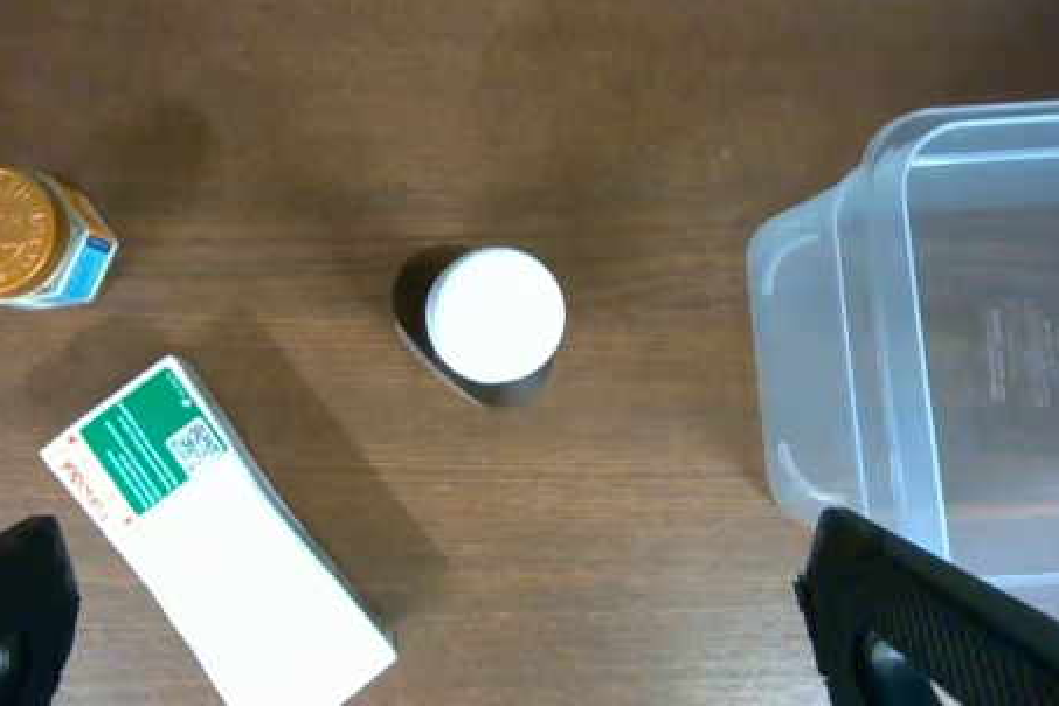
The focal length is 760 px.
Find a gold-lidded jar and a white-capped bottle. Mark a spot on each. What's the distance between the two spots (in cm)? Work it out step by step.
Gold-lidded jar: at (3, 234), depth: about 22.0 cm
White-capped bottle: at (494, 316), depth: about 16.4 cm
Offset across the image: about 14.1 cm
Depth offset = 22.0 - 16.4 = 5.6 cm
Distance = sqrt(offset across the image^2 + depth offset^2) = sqrt(14.1^2 + 5.6^2) = 15.2 cm
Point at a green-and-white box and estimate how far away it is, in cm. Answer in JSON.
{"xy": [216, 543], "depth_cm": 23.6}
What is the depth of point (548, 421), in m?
0.275
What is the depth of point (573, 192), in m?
0.285
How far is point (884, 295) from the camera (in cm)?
18.8
